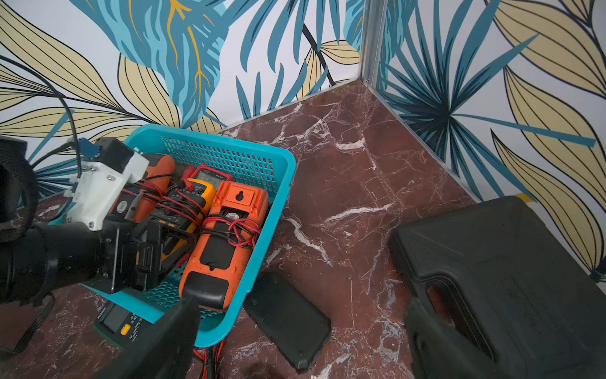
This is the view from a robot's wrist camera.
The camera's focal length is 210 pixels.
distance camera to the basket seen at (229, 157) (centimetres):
40.1
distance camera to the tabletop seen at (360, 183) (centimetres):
42.3
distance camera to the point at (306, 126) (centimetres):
52.5
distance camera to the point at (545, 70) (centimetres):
26.5
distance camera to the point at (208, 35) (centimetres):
43.5
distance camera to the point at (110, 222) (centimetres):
22.3
